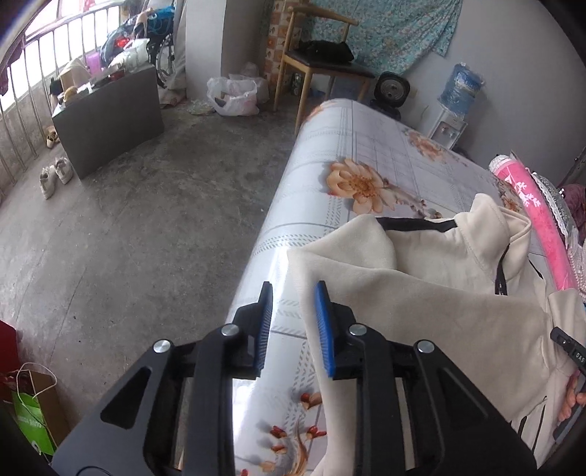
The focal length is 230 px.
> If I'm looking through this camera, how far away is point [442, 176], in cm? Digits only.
31.0
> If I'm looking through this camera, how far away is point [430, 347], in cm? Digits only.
6.3
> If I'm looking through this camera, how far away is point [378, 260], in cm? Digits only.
16.0
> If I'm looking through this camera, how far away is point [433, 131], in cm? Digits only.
136.4
